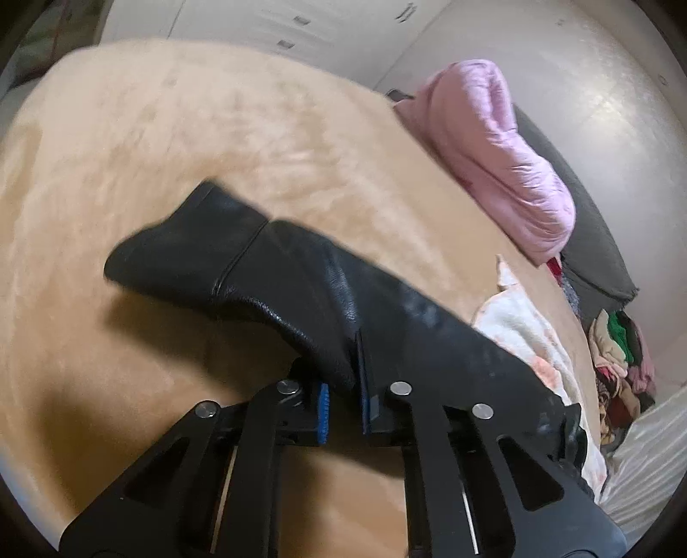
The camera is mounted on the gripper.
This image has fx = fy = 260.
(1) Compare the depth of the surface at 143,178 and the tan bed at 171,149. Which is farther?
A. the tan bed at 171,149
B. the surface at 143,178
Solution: A.
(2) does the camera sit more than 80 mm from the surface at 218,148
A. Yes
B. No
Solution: A.
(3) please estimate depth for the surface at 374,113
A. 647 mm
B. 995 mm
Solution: A.
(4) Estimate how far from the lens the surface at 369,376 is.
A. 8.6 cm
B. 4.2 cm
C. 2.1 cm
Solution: A.
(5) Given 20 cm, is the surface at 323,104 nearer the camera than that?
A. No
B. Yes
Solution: A.
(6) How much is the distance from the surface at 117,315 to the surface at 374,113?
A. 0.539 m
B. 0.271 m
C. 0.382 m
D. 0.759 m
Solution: D.
